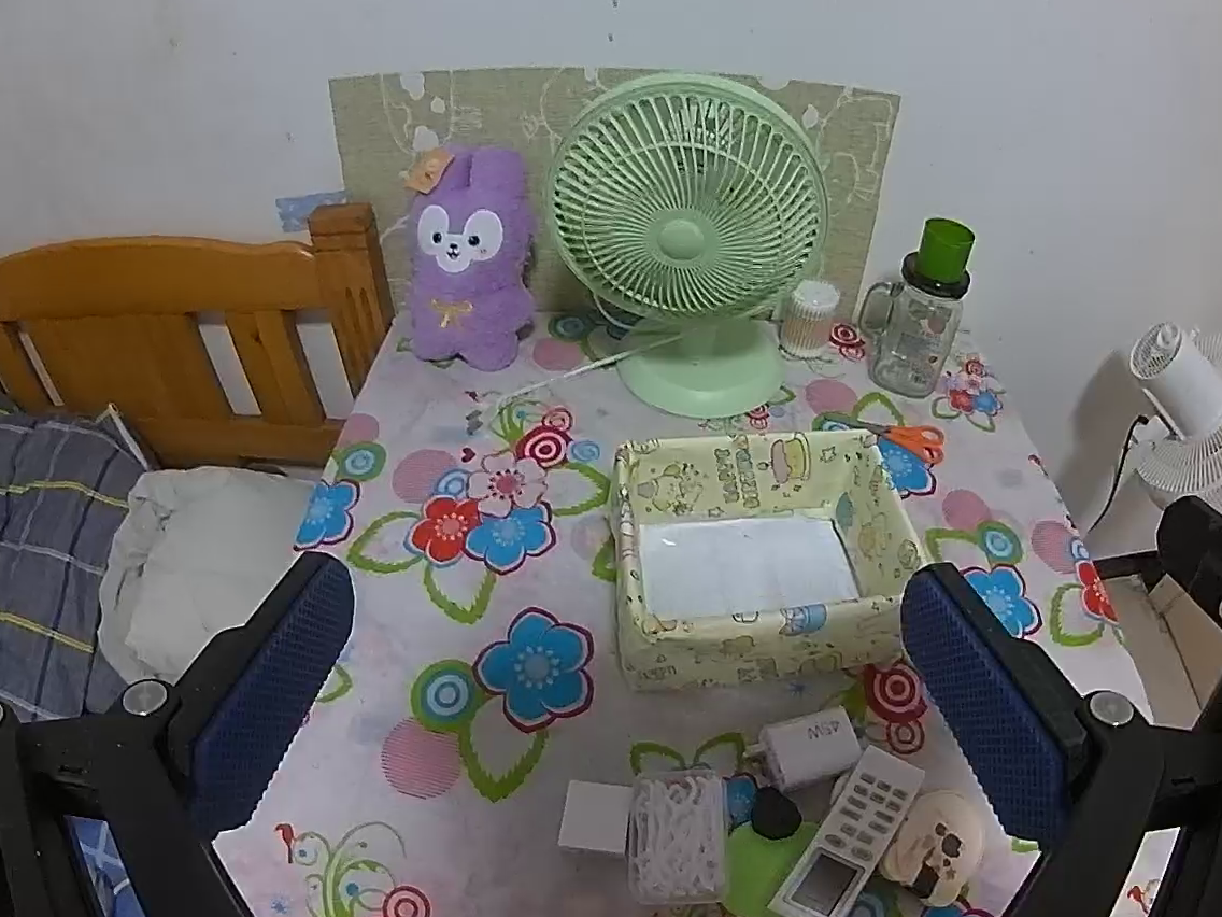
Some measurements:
(1) In a copy of this image mirrored top-to-bottom, is the green desk fan at <683, 206> to the left or right of the purple plush at <474, 308>?
Solution: right
(2) If this photo were printed on clear film and viewed from the back, would the green desk fan at <683, 206> be on the left or right of the purple plush at <474, 308>?
Solution: left
(3) The flower-printed cloth at <402, 871> never gets reached by a sideways scan starting at the image centre if the scan goes which way, left or right?
Solution: right
(4) Is the flower-printed cloth at <402, 871> less or more of a hazard to an arm working on the right side of the view than to one on the left?
Solution: less
